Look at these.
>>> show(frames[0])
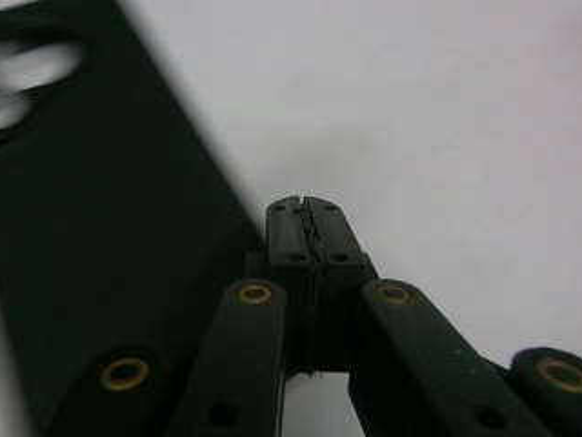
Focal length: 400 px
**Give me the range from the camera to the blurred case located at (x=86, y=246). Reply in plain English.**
The camera sees the blurred case located at (x=86, y=246) at a depth of 10.3 centimeters.

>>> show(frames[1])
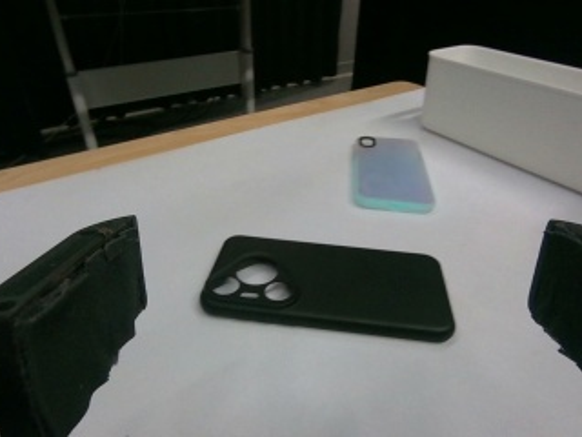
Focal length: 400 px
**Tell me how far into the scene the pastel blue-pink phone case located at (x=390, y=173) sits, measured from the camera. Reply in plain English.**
Relative to the camera, the pastel blue-pink phone case located at (x=390, y=173) sits at a depth of 40.0 centimeters.

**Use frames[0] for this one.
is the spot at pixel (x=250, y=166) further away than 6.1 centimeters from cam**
Yes.

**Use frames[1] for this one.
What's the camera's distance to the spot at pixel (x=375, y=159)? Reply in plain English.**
Measured from the camera, the spot at pixel (x=375, y=159) is 42.8 centimeters away.

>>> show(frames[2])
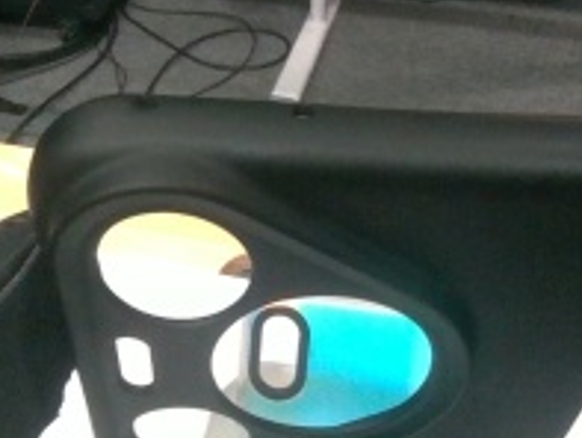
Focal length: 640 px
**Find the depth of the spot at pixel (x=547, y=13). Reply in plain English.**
Looking through the camera, the spot at pixel (x=547, y=13) is about 178.0 centimeters away.

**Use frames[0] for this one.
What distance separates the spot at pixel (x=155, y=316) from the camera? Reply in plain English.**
Relative to the camera, the spot at pixel (x=155, y=316) sits at a depth of 9.5 centimeters.

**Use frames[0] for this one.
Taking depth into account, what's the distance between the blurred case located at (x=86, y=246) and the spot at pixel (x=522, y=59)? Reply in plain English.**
The Euclidean distance from the blurred case located at (x=86, y=246) to the spot at pixel (x=522, y=59) measures 18.1 centimeters.

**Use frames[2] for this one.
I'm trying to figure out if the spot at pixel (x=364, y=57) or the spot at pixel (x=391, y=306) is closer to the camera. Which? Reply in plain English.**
Of the two, the spot at pixel (x=364, y=57) and the spot at pixel (x=391, y=306), the one nearest the camera is the spot at pixel (x=391, y=306).

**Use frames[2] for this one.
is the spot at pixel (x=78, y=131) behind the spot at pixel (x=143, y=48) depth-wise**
No.

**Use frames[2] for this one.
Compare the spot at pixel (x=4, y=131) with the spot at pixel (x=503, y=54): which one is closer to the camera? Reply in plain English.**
When the spot at pixel (x=4, y=131) and the spot at pixel (x=503, y=54) are compared by distance to the camera, the closer is the spot at pixel (x=4, y=131).

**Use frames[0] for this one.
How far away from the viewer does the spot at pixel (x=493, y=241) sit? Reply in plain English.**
From the lens, the spot at pixel (x=493, y=241) is about 13.4 centimeters away.

